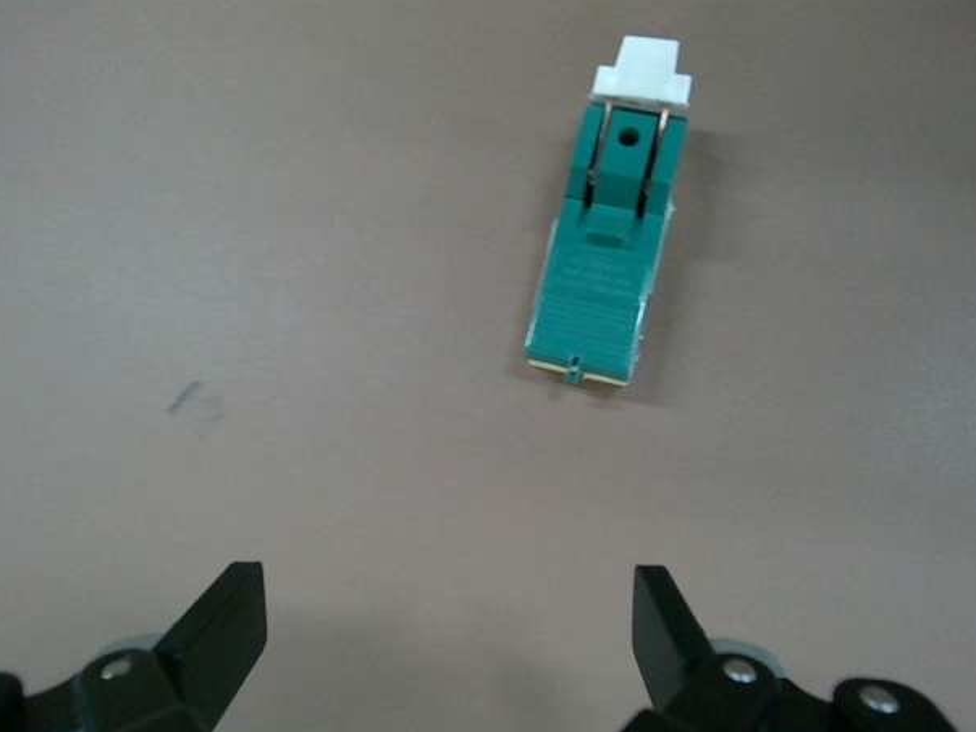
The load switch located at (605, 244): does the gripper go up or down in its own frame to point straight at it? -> up
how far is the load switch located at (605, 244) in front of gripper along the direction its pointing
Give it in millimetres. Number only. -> 100
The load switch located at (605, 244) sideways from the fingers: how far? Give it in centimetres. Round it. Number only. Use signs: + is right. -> +6
